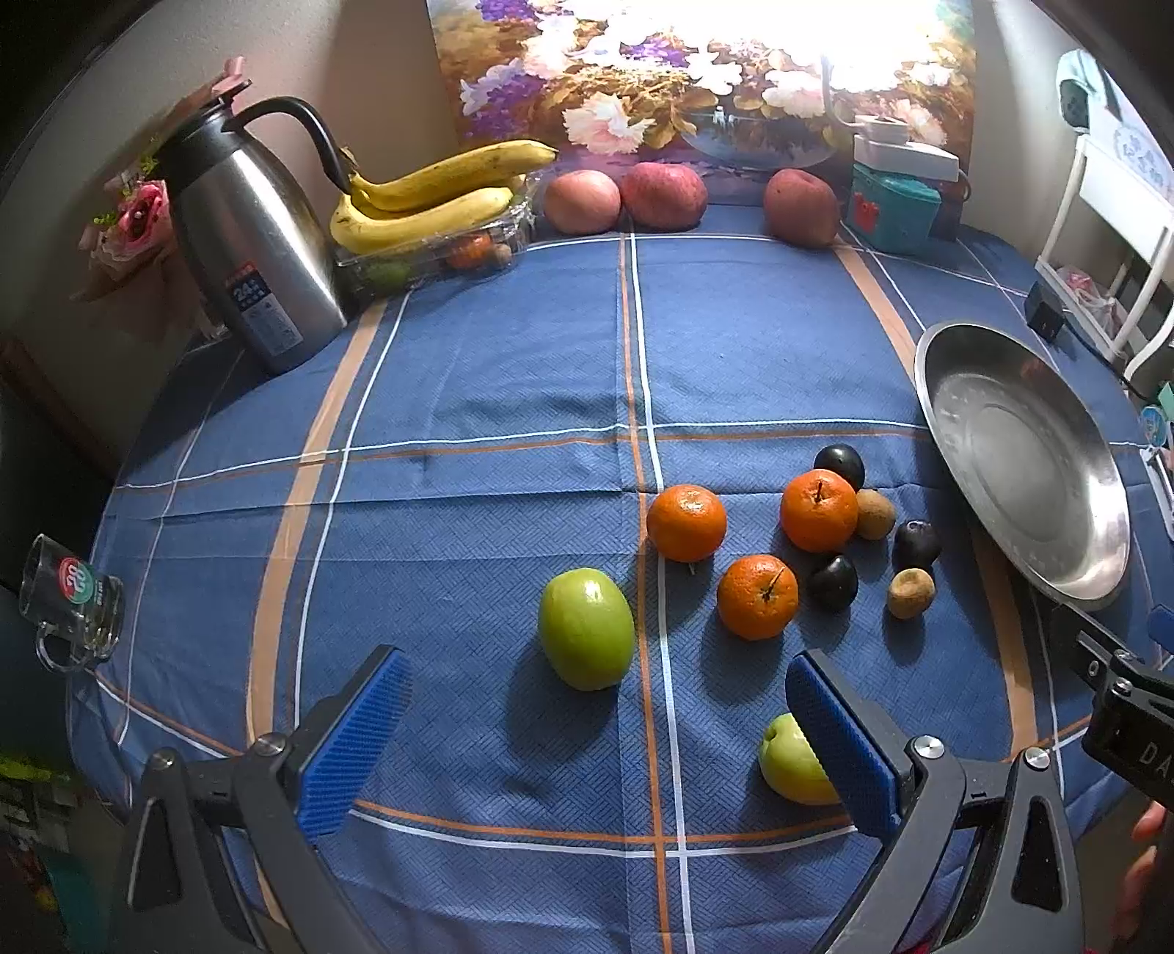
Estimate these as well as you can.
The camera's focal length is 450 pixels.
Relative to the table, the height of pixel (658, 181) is 5 centimetres.
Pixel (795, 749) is 3 centimetres above the table.
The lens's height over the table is 20 centimetres.
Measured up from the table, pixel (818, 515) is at 3 centimetres.
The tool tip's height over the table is 7 centimetres.
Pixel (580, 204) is 4 centimetres above the table.
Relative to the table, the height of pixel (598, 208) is 3 centimetres.
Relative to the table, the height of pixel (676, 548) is 2 centimetres.
